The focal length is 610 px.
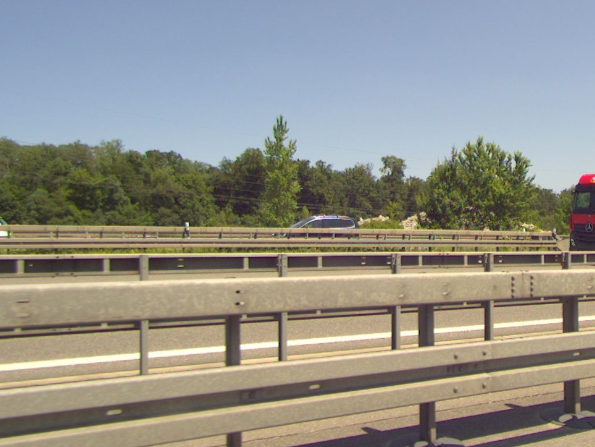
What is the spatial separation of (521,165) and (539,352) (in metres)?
45.6

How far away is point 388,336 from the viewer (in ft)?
26.5

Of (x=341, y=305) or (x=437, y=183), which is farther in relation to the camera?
(x=437, y=183)

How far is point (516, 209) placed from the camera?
155 ft

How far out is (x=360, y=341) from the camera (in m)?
7.60

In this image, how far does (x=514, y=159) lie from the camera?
46243mm

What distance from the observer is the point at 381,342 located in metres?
7.77

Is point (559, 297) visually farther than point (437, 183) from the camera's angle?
No

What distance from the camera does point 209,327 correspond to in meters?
3.48

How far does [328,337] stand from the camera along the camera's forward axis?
7934 millimetres

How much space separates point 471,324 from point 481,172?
3863cm

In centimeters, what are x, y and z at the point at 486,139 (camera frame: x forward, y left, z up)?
(4639, -1489, 642)

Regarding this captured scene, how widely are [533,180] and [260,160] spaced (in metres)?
38.7

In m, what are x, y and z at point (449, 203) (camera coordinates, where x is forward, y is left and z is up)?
(45.15, -11.52, 1.45)

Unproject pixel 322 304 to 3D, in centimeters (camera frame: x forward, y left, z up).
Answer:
(352, -15, -45)

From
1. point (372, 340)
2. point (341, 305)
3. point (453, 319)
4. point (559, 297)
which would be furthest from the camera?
point (453, 319)

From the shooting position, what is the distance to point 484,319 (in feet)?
30.5

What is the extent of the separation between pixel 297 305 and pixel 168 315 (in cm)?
69

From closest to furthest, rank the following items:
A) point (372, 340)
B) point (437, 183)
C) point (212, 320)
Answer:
point (212, 320)
point (372, 340)
point (437, 183)

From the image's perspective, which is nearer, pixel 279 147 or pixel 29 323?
pixel 29 323

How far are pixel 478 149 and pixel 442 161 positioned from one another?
472 centimetres

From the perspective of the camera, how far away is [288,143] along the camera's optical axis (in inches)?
3076

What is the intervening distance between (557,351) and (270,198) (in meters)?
71.8
